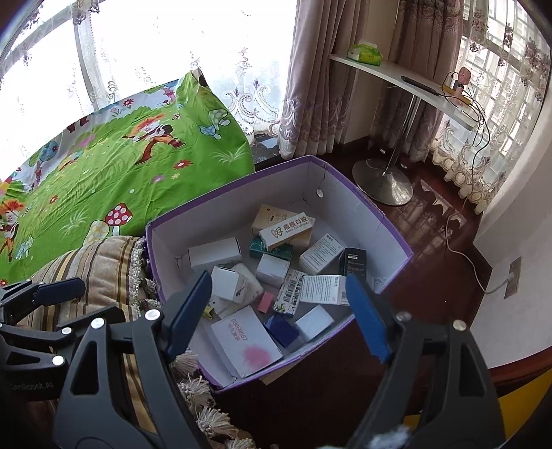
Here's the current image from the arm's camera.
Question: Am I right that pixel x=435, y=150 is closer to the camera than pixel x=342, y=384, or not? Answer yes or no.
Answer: no

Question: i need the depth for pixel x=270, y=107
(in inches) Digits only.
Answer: 42.6

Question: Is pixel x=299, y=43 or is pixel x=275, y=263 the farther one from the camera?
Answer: pixel x=299, y=43

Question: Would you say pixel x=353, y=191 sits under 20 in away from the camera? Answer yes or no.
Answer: yes

